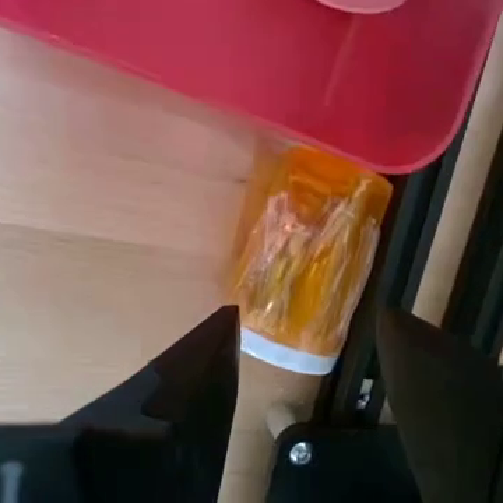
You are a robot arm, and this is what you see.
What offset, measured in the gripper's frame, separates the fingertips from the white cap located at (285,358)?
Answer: It's 0.6 centimetres to the left, 3.6 centimetres down and 4.1 centimetres forward.
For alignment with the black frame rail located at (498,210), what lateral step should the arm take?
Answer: From here, 8.5 centimetres to the right.
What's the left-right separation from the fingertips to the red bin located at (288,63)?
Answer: 0.5 centimetres to the left to line up with the red bin located at (288,63).
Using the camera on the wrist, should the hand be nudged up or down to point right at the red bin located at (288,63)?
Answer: Looks like up.
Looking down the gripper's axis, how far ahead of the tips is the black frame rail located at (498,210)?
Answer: Close to 9.0 centimetres.
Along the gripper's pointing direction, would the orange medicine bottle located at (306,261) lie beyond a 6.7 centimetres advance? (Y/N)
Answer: N.
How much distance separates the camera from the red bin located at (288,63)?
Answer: About 15.9 centimetres.
